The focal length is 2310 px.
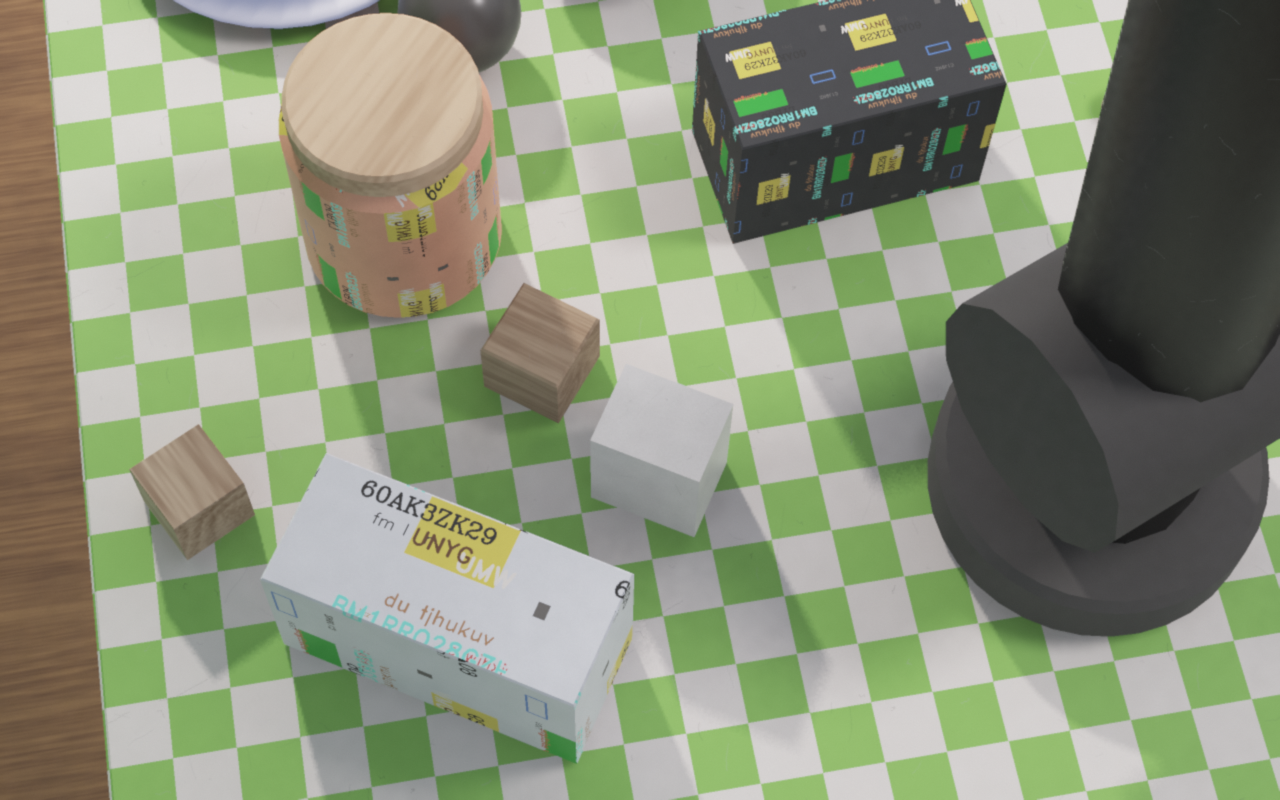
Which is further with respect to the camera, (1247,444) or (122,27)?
(122,27)

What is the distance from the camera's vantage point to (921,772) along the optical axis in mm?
938

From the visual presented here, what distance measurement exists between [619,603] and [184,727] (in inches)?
7.65

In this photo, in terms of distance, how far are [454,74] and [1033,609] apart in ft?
1.062

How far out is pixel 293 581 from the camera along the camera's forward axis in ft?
2.919

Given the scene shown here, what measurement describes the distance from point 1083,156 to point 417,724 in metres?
0.403

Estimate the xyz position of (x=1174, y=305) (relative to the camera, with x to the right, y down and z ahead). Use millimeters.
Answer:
(179, -32, 775)

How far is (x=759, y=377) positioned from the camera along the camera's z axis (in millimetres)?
1014

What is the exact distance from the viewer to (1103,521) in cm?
84.9

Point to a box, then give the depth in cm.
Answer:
(842, 109), 97.8 cm

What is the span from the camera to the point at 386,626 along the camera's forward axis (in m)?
0.882

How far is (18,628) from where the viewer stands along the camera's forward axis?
1641 mm

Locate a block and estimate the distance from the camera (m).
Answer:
(540, 352), 0.976 m

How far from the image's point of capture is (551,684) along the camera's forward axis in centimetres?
87.3

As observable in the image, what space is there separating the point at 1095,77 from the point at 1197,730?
1.045ft

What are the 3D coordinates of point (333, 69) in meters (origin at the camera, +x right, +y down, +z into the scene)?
(-0.125, -0.135, 0.941)

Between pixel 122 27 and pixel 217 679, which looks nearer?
pixel 217 679

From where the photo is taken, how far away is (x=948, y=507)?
955 mm
